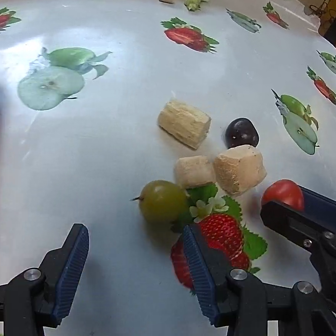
A grasp on the green fruit near (161, 200) requires a jaw opening of about 2.8 centimeters.
